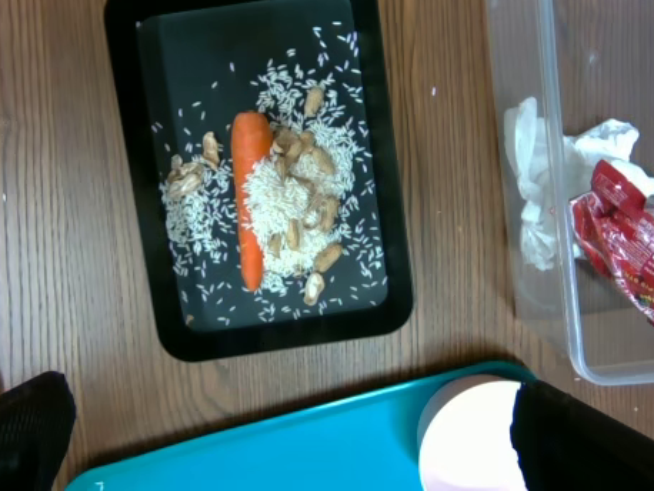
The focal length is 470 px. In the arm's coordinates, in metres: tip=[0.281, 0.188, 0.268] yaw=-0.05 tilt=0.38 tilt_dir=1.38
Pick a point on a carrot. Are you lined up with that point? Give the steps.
Carrot: pixel (253, 136)
Spot straight below the gripper: (273, 252)
Error right in the picture ~ -0.015 m
Error up in the picture ~ 0.084 m
Picture right, in the arm's axes = (cos(yaw), sin(yaw)) = (cos(-0.05), sin(-0.05)) = (0.999, -0.050)
Picture up, in the arm's axes = (-sin(yaw), cos(yaw)) = (0.050, 0.999)
Move = error right * picture right + error up * picture up = -0.015 * (0.999, -0.050) + 0.084 * (0.050, 0.999) = (-0.011, 0.085) m
New position = tip + move = (0.281, 0.188) + (-0.011, 0.085) = (0.270, 0.273) m
Distance to move = sqrt((-0.011)**2 + 0.085**2) = 0.086 m
Lined up (within 0.02 m)? 0.086 >= 0.02, so no
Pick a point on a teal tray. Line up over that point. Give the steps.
Teal tray: pixel (339, 446)
Spot straight below the gripper: (273, 252)
Error right in the picture ~ 0.055 m
Error up in the picture ~ -0.161 m
Picture right, in the arm's axes = (cos(yaw), sin(yaw)) = (cos(-0.05), sin(-0.05)) = (0.999, -0.050)
Picture up, in the arm's axes = (-sin(yaw), cos(yaw)) = (0.050, 0.999)
Move = error right * picture right + error up * picture up = 0.055 * (0.999, -0.050) + (-0.161) * (0.050, 0.999) = (0.047, -0.164) m
New position = tip + move = (0.281, 0.188) + (0.047, -0.164) = (0.328, 0.024) m
Distance to move = sqrt(0.047**2 + (-0.164)**2) = 0.171 m
Lined up already (within 0.02 m)? 0.171 >= 0.02, so no
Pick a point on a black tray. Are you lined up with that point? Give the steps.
Black tray: pixel (154, 90)
Spot straight below the gripper: (273, 252)
Error right in the picture ~ -0.091 m
Error up in the picture ~ 0.122 m
Picture right, in the arm's axes = (cos(yaw), sin(yaw)) = (cos(-0.05), sin(-0.05)) = (0.999, -0.050)
Picture up, in the arm's axes = (-sin(yaw), cos(yaw)) = (0.050, 0.999)
Move = error right * picture right + error up * picture up = -0.091 * (0.999, -0.050) + 0.122 * (0.050, 0.999) = (-0.085, 0.126) m
New position = tip + move = (0.281, 0.188) + (-0.085, 0.126) = (0.196, 0.314) m
Distance to move = sqrt((-0.085)**2 + 0.126**2) = 0.152 m
Lined up (within 0.02 m)? 0.152 >= 0.02, so no
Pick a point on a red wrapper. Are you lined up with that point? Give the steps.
Red wrapper: pixel (643, 253)
Spot straight below the gripper: (273, 252)
Error right in the picture ~ 0.242 m
Error up in the picture ~ 0.008 m
Picture right, in the arm's axes = (cos(yaw), sin(yaw)) = (cos(-0.05), sin(-0.05)) = (0.999, -0.050)
Picture up, in the arm's axes = (-sin(yaw), cos(yaw)) = (0.050, 0.999)
Move = error right * picture right + error up * picture up = 0.242 * (0.999, -0.050) + 0.008 * (0.050, 0.999) = (0.242, -0.004) m
New position = tip + move = (0.281, 0.188) + (0.242, -0.004) = (0.523, 0.184) m
Distance to move = sqrt(0.242**2 + (-0.004)**2) = 0.242 m
Lined up (within 0.02 m)? 0.242 >= 0.02, so no
